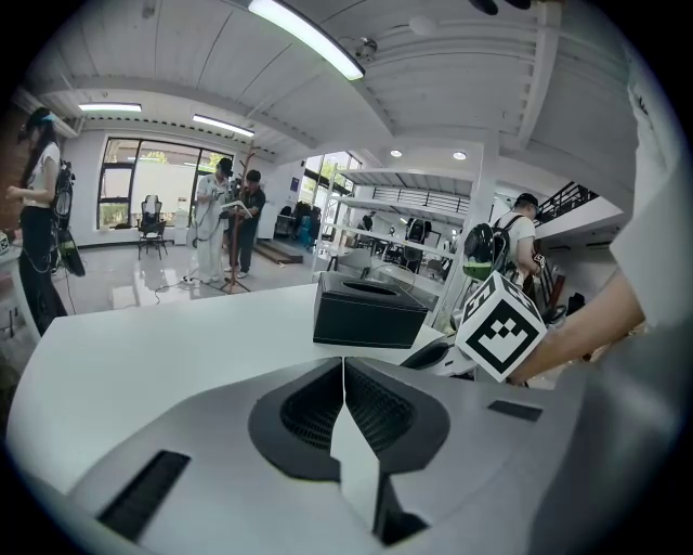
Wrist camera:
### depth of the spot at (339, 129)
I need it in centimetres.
Estimated at 245.6 cm.

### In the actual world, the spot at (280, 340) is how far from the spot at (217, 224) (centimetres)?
Approximately 211.1 cm.

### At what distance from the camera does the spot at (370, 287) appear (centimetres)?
34.4 cm, roughly.

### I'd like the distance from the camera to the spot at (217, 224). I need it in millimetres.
It's roughly 1625 mm from the lens.

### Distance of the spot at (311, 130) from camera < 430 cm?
yes

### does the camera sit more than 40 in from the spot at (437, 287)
yes

